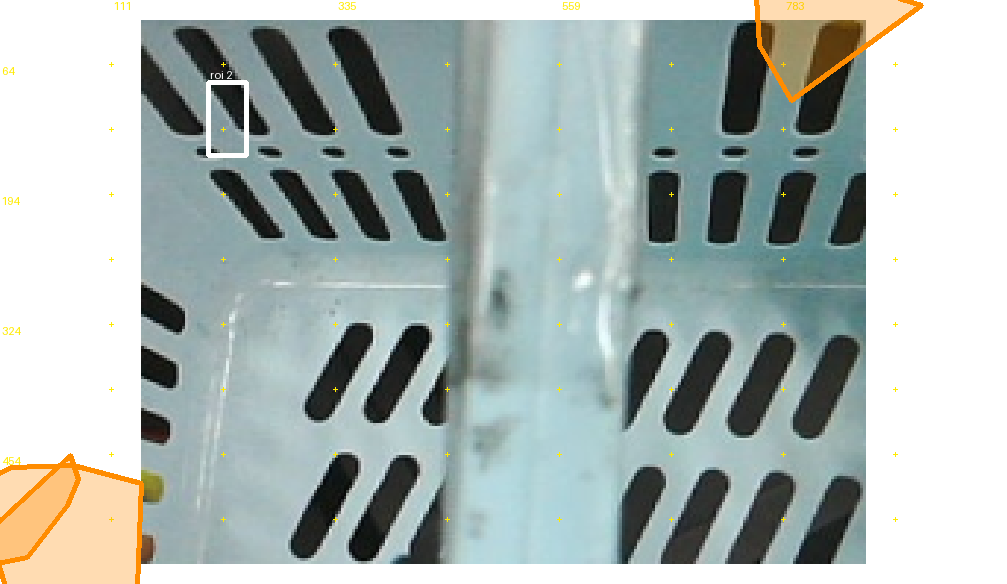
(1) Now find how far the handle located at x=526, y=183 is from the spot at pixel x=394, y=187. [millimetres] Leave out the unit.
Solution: 222
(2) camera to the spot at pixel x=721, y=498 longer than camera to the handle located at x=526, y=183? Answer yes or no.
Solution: Yes
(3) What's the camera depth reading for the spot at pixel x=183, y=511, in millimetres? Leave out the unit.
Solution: 332
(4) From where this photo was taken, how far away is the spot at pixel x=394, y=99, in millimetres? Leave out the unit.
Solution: 262
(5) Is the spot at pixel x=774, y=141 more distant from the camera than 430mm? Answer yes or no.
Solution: No
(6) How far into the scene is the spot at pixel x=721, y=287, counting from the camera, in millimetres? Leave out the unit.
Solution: 338
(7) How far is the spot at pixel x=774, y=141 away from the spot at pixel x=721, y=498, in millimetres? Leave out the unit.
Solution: 107
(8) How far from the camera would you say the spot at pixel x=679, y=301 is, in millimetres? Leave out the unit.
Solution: 338
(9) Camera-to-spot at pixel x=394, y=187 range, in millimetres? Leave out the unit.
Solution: 306
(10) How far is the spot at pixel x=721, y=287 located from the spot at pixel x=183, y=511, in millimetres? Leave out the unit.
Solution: 171
